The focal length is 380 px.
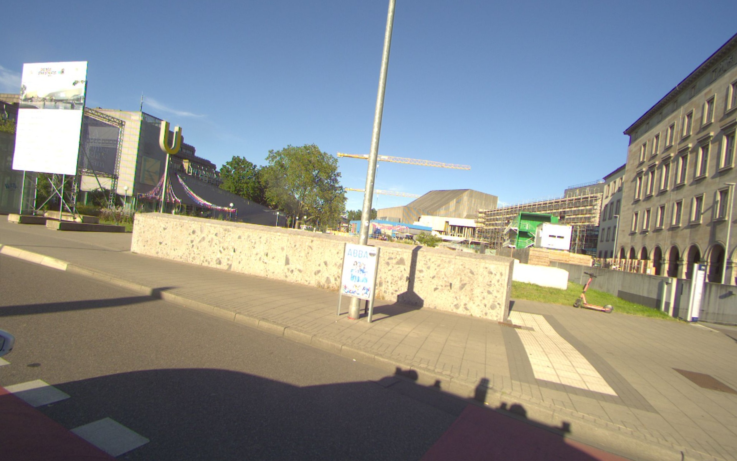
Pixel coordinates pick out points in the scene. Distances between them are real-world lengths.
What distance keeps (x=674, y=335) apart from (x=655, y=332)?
1.76 ft

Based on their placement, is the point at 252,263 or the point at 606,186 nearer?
the point at 252,263

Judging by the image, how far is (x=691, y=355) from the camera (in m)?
7.19

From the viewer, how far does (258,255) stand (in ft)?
35.9

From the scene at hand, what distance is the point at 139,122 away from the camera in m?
50.3

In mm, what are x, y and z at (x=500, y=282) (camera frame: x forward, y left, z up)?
(8985, -3083, -964)

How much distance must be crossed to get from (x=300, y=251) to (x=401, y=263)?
2.86 metres

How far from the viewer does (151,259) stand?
459 inches

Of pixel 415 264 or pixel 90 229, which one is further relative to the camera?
pixel 90 229

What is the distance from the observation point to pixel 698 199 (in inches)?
1312

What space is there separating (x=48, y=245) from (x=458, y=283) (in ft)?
38.5

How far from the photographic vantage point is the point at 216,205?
216 ft

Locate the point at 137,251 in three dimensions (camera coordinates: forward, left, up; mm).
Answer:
(12257, 7522, -346)

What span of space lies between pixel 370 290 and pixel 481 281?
12.3ft

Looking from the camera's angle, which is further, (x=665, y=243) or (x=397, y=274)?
(x=665, y=243)

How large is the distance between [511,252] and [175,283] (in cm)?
5744

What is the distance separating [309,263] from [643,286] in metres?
14.6

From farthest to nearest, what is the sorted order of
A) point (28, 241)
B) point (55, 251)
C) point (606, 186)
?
point (606, 186)
point (28, 241)
point (55, 251)

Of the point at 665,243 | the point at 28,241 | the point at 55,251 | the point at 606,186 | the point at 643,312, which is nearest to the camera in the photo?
the point at 55,251

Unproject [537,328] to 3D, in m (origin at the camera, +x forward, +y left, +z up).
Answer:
(8.58, -3.80, -1.91)

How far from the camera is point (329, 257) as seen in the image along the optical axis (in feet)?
33.7

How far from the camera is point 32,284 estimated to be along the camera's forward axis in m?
6.70

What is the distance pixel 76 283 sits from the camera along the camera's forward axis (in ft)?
23.6
